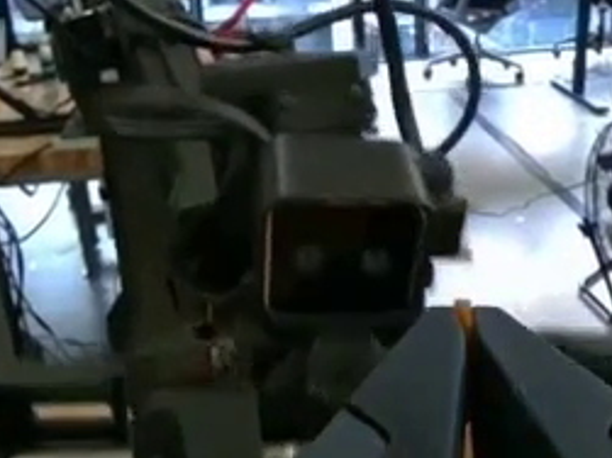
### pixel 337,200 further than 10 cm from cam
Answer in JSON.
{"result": true}

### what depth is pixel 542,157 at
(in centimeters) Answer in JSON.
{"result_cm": 387.5}

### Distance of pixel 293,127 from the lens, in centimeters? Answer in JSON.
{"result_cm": 26.9}

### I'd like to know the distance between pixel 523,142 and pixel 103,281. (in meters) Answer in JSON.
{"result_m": 2.346}

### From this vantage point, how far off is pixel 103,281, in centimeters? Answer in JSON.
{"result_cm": 285.6}

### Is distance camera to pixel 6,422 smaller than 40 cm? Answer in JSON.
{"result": true}

